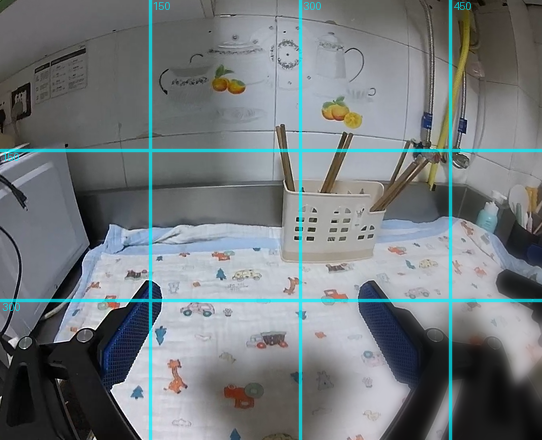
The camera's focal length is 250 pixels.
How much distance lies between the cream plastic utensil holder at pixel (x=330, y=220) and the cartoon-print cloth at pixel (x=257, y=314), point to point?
About 20.1 cm.
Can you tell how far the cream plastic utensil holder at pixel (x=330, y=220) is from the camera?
About 42.0 cm.
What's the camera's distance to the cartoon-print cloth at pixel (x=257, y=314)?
About 34.5 cm.
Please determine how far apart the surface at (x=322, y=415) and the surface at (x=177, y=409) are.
About 16.2 cm.
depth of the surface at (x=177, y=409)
About 19.9 cm.
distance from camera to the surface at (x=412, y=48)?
About 41.9 cm.
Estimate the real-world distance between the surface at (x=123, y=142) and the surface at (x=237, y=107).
About 25.3 cm.
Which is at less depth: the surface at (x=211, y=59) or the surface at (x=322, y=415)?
The surface at (x=322, y=415).
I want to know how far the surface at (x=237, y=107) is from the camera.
About 44.8 cm.
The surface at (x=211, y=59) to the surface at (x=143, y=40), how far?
About 15.4 cm.
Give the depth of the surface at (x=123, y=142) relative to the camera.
About 43.5 cm.
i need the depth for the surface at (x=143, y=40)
About 34.2 cm.
